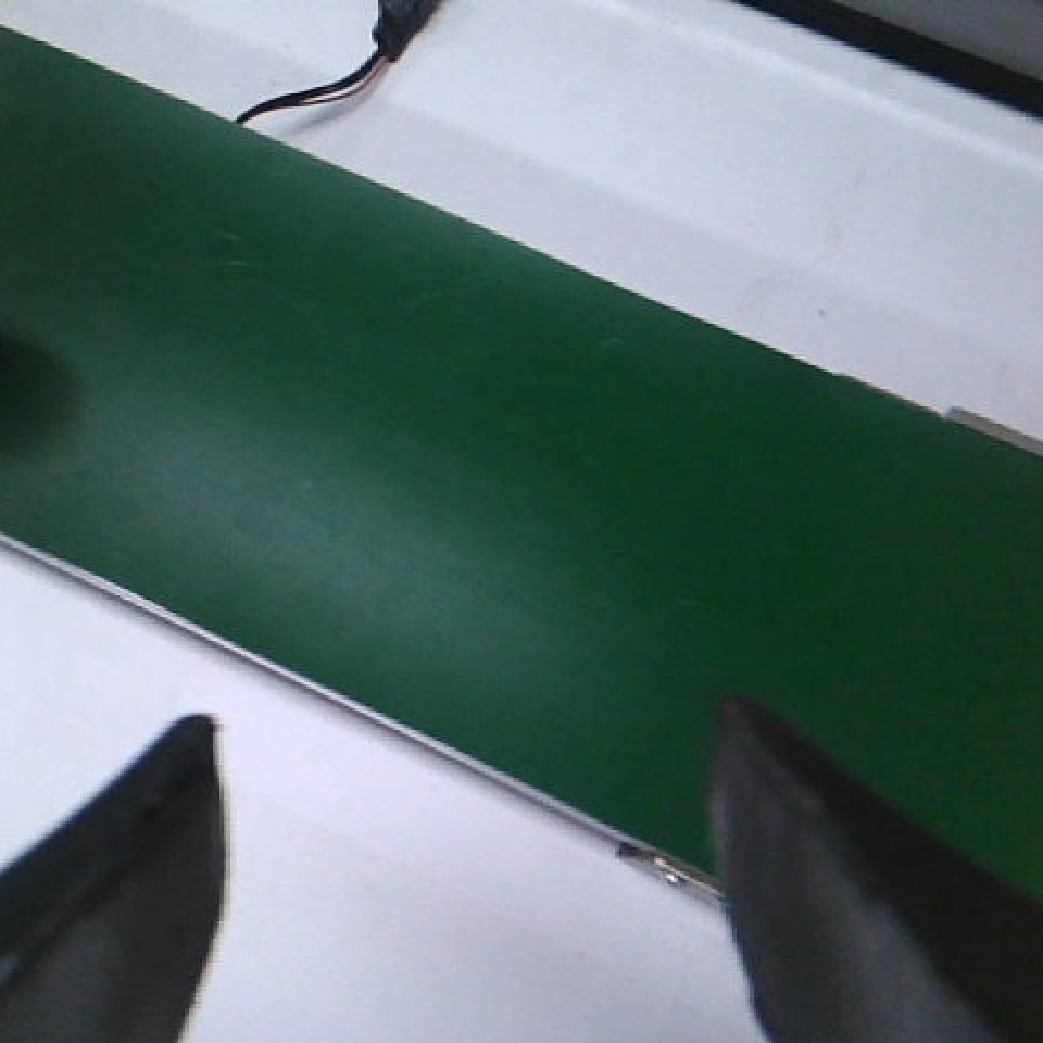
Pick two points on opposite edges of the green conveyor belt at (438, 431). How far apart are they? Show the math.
Real size ≈ 14.3 cm
Edge pixels: (333, 688), (515, 246)
Apparent size = sqrt((515 - 333)^2 + (688 - 246)^2) = 478 px
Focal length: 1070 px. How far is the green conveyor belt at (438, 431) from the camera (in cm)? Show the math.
Distance from the camera = focal length * real size / apparent size = 1070 * 14.3 / 478 = 32.0 cm
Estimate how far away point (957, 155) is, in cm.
42.1
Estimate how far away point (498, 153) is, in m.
0.420
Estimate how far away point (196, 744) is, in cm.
10.3
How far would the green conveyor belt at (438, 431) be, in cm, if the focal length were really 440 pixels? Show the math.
Distance from the camera = focal length * real size / apparent size = 440 * 14.3 / 478 = 13.2 cm
